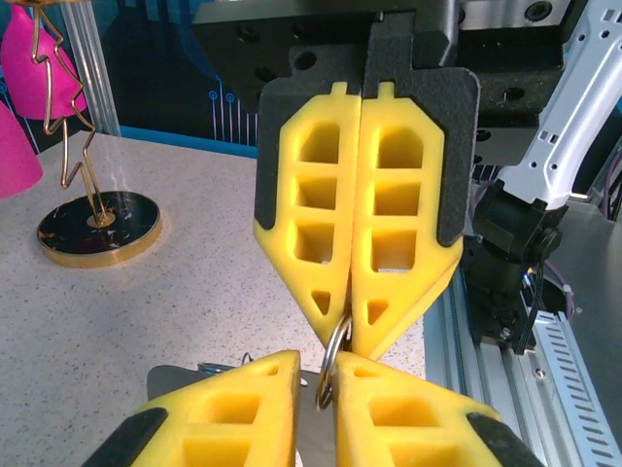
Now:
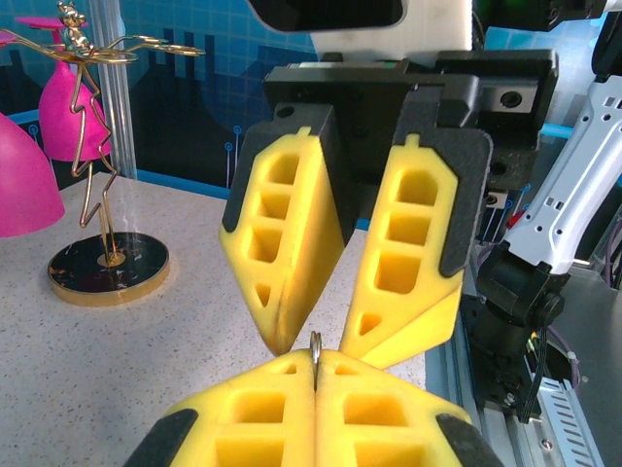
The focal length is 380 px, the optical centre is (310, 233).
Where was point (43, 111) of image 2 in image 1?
[7, 66]
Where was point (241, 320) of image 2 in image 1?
[238, 272]
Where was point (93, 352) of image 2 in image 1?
[92, 312]
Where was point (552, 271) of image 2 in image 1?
[548, 208]
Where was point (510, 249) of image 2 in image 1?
[505, 188]
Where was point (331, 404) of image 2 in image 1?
on the gripper
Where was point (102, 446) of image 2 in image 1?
[110, 399]
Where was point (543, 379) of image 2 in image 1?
[539, 313]
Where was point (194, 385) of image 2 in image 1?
[196, 338]
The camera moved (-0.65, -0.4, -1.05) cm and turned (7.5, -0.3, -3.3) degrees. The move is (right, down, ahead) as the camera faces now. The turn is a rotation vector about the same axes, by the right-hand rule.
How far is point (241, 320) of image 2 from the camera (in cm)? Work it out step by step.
In image 1: (238, 272)
Lens distortion: small
Without the rotation = (238, 272) rotated by (-7.5, 0.3, 3.3) degrees = (235, 319)
Shift in x = 235 - 241 = -6 px, too small to triangulate
Depth by eye ≈ 49.1 cm
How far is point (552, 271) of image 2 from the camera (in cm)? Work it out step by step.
In image 1: (548, 208)
Lens distortion: small
Without the rotation = (548, 208) rotated by (-7.5, 0.3, 3.3) degrees = (551, 272)
Shift in x = 551 - 552 = -1 px, too small to triangulate
Depth by eye ≈ 39.3 cm
